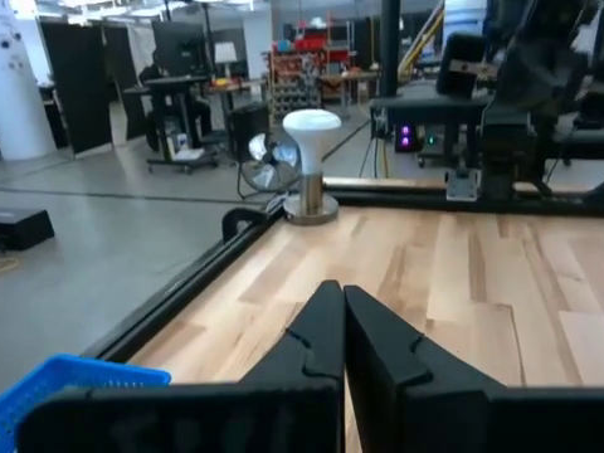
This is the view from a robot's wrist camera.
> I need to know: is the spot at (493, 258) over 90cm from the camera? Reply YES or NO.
NO
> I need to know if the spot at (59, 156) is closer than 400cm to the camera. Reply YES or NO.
NO
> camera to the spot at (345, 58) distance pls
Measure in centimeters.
approximately 521.6cm
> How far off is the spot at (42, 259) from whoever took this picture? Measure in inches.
approximately 101.1in
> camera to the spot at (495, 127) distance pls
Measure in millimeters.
approximately 627mm
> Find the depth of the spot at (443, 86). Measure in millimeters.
approximately 442mm
